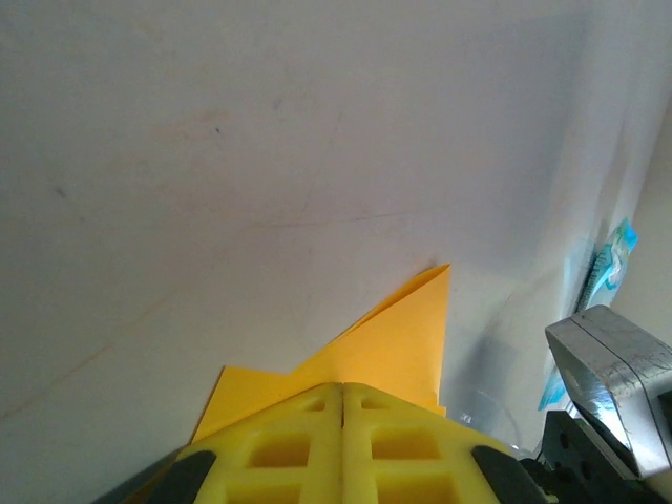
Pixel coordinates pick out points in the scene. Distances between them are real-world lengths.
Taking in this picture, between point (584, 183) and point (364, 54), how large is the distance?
22.2cm

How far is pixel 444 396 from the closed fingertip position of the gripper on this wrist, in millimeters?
74

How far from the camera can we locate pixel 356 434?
0.222ft

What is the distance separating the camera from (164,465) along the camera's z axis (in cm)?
6.3

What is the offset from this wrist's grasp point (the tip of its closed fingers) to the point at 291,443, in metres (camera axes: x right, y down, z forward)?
(-0.009, -0.001, -0.022)

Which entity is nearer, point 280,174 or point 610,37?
point 280,174

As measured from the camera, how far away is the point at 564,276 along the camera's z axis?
0.273 meters

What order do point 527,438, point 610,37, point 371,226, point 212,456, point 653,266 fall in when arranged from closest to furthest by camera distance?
point 212,456 < point 371,226 < point 610,37 < point 527,438 < point 653,266

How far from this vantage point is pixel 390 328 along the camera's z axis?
105mm

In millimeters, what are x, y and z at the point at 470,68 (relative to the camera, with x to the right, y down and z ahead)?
(34, -46, 104)

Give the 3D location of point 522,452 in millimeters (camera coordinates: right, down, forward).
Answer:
(150, 161, 329)

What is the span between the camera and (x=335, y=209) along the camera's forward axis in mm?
78

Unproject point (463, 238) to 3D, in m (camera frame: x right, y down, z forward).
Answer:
(0.039, -0.004, 0.128)

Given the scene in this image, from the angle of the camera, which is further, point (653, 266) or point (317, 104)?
point (653, 266)

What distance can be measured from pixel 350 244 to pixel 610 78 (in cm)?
22.6

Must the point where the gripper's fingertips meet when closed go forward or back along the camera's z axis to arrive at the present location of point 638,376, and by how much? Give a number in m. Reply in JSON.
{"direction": "forward", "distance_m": 0.025}

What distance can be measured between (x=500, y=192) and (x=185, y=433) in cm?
12.2

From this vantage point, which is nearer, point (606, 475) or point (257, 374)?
point (257, 374)

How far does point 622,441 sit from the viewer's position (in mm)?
135

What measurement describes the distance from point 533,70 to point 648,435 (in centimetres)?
12.0

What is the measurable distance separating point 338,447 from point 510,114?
11.4 centimetres

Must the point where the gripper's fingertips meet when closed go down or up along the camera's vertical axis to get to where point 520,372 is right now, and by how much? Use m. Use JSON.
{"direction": "down", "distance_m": 0.038}

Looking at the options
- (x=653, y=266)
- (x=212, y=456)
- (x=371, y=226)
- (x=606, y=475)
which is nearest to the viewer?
(x=212, y=456)

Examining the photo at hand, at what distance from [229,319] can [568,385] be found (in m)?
0.146

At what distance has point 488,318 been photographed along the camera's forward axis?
0.555 feet

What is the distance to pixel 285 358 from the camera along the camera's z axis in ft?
0.257

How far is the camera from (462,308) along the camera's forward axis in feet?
0.469
